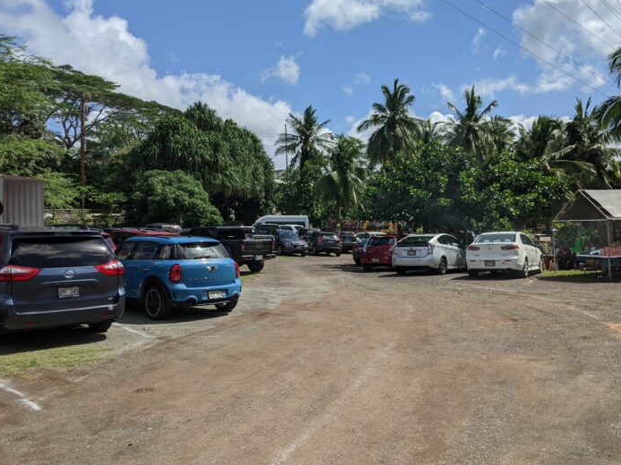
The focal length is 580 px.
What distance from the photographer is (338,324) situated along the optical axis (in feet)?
34.8

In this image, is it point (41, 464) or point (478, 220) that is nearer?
point (41, 464)

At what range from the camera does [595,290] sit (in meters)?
15.2

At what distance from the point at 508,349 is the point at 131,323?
22.4 feet

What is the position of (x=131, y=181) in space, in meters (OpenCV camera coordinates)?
(-12.77, -3.60, 41.72)

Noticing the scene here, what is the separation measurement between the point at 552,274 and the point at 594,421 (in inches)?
640

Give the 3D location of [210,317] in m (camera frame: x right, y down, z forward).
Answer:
(-2.02, 1.71, 11.81)

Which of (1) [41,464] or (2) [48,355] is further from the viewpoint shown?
(2) [48,355]

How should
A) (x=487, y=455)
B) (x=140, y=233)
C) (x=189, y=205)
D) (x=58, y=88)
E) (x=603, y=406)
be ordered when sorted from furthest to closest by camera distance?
(x=189, y=205) → (x=58, y=88) → (x=140, y=233) → (x=603, y=406) → (x=487, y=455)

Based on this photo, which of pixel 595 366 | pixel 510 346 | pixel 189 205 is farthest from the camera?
pixel 189 205

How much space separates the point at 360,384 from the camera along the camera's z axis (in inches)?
256

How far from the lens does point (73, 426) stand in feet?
17.4

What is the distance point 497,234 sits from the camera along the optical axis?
19.7 meters

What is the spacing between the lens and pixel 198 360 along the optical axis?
7846mm

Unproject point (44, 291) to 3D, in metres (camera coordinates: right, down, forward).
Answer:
(-3.83, 0.86, 8.45)

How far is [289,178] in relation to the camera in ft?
184

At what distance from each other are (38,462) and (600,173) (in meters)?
41.8

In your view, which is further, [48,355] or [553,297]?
[553,297]

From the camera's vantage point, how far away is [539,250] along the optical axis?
821 inches

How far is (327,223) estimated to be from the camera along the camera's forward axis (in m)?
56.7

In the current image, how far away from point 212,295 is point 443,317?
4.53 metres

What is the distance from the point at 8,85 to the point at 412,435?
65.2ft

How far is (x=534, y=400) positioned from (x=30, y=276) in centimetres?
682
